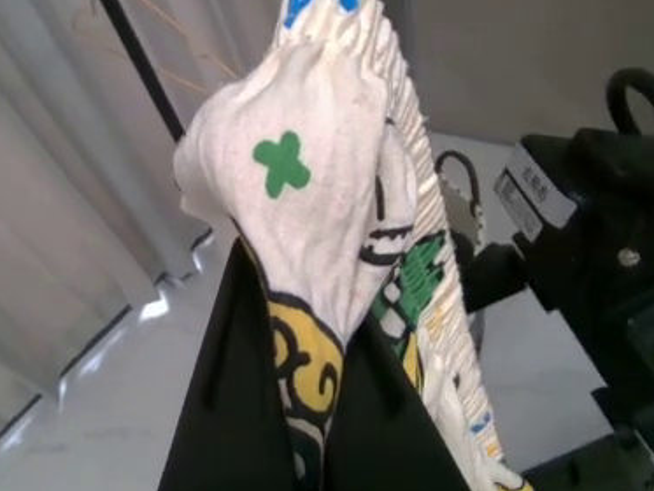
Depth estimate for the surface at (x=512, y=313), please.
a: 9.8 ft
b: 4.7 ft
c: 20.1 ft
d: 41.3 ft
b
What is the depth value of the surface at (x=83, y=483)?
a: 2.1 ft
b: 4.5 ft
b
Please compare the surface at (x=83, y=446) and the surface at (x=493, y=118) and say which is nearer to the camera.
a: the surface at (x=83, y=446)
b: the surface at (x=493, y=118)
a
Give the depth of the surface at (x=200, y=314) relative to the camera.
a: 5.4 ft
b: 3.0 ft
a
